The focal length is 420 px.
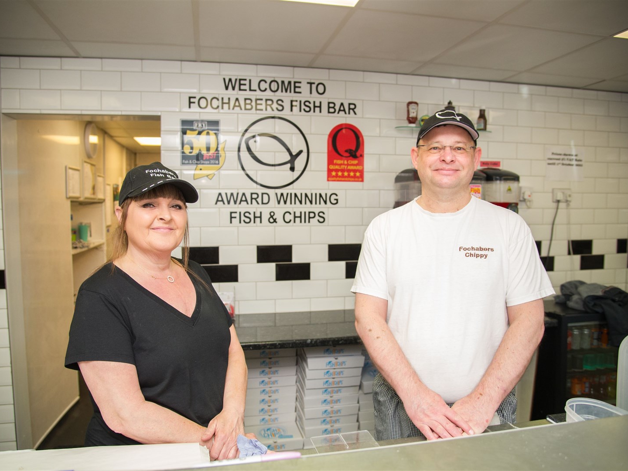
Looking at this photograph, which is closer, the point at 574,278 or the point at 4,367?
the point at 4,367

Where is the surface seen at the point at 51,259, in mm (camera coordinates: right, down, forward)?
(-2139, 197, 3351)

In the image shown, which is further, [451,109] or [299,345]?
[299,345]

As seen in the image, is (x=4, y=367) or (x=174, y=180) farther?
(x=4, y=367)

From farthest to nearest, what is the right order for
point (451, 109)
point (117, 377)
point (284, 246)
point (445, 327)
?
1. point (284, 246)
2. point (451, 109)
3. point (445, 327)
4. point (117, 377)

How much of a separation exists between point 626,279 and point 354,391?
2648 millimetres

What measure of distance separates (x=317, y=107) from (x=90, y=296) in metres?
2.23

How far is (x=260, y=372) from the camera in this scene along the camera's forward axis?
282cm

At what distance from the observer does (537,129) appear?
3425 mm

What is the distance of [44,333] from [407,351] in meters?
2.93

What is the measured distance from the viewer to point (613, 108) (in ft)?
11.8

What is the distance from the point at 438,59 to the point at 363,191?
1.03 metres

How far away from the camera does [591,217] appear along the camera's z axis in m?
3.56

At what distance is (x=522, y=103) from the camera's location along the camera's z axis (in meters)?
3.38

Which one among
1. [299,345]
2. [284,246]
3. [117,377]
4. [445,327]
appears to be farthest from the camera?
[284,246]

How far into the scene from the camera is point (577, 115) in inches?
138

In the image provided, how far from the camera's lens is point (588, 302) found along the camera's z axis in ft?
9.77

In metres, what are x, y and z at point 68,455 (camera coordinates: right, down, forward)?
(-0.51, 0.46, 0.85)

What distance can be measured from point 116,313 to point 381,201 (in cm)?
227

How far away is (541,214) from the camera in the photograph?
11.3ft

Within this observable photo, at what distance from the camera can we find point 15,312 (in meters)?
2.73

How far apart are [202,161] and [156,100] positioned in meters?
0.51

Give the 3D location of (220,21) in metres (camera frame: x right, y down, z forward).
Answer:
(-0.50, -1.15, 2.23)
